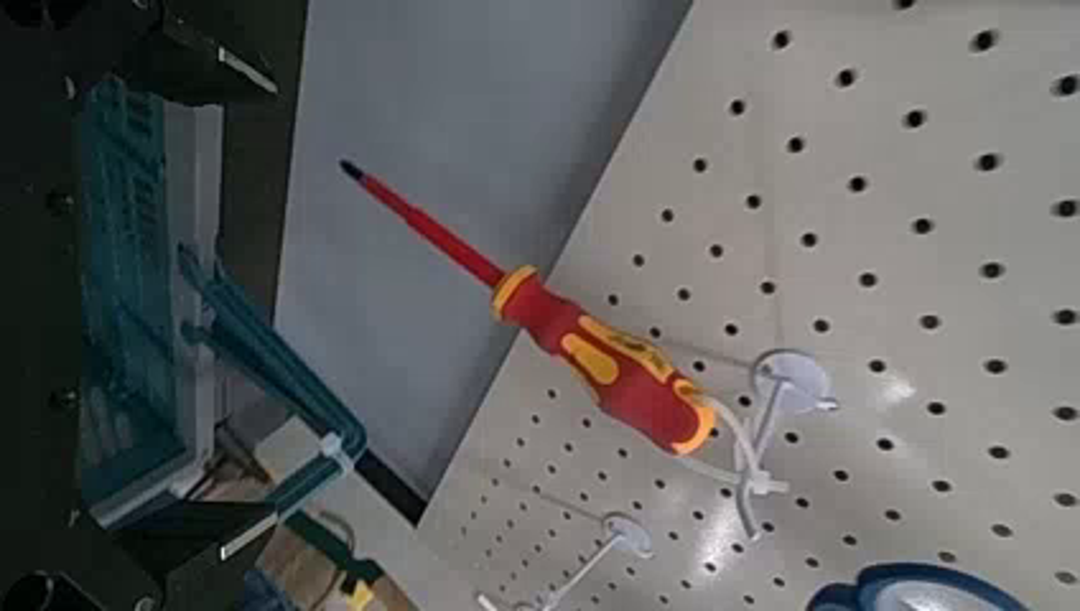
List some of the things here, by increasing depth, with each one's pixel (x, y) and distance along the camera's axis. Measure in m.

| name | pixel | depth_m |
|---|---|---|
| red yellow screwdriver | [627, 378] | 0.205 |
| white pegboard | [885, 192] | 0.218 |
| white pegboard hook | [790, 380] | 0.266 |
| white pegboard hook | [622, 533] | 0.371 |

